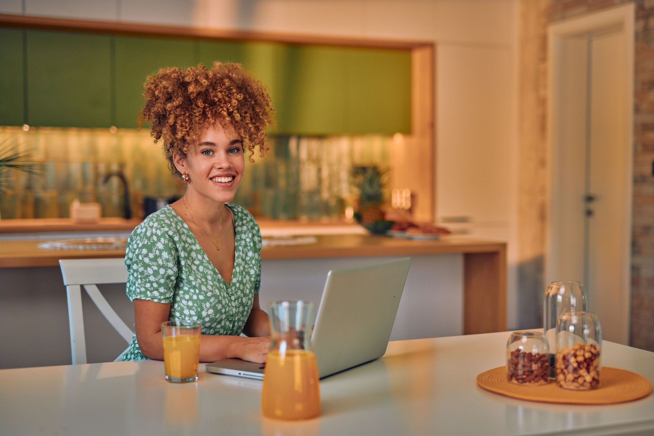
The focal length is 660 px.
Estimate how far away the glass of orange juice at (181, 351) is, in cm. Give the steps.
Opposite edges: (181, 320), (181, 382)
True span ≈ 11.1 cm
Apparent span = 382 − 320 = 62 px
Depth = focal length × true span / apparent span = 660 × 11.1 / 62 = 118.2 cm
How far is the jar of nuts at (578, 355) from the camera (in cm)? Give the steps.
Opposite edges: (579, 311), (578, 389)
True span ≈ 13.4 cm
Apparent span = √((579 − 578)² + (389 − 311)²) = 78 px
Depth = focal length × true span / apparent span = 660 × 13.4 / 78 = 113.4 cm
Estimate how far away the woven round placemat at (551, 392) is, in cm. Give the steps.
Opposite edges: (477, 384), (651, 386)
True span ≈ 29.9 cm
Apparent span = √((651 − 477)² + (386 − 384)²) = 174 px
Depth = focal length × true span / apparent span = 660 × 29.9 / 174 = 113.4 cm
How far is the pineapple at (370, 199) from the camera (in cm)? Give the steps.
Opposite edges: (365, 165), (373, 222)
True span ≈ 32.4 cm
Apparent span = √((373 − 365)² + (222 − 165)²) = 58 px
Depth = focal length × true span / apparent span = 660 × 32.4 / 58 = 368.7 cm
